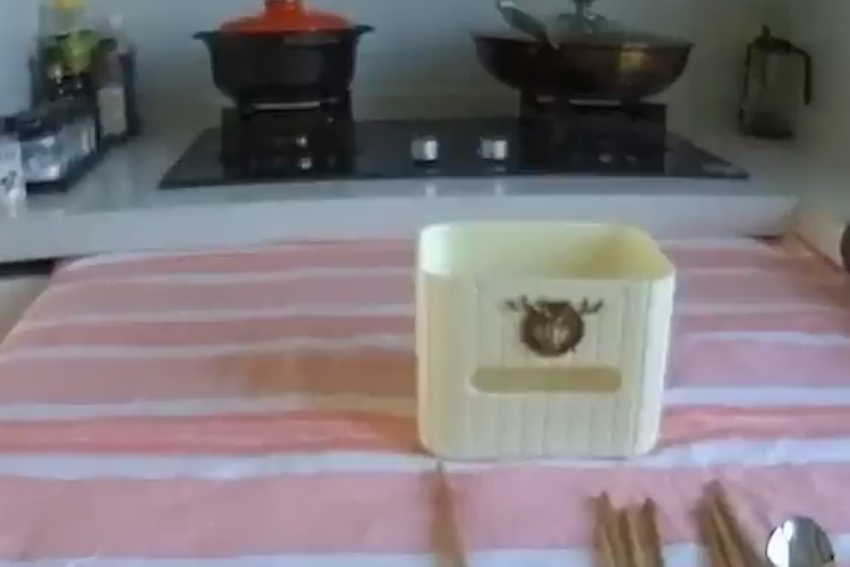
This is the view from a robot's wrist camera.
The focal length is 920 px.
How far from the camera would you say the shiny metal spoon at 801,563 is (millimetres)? It's 457 millimetres away.
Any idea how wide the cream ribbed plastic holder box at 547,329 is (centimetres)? Somewhere near 15.7 centimetres.
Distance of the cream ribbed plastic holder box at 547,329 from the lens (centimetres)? I'd estimate 54.9 centimetres.
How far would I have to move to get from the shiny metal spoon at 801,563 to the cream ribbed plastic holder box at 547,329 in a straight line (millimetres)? 206 millimetres
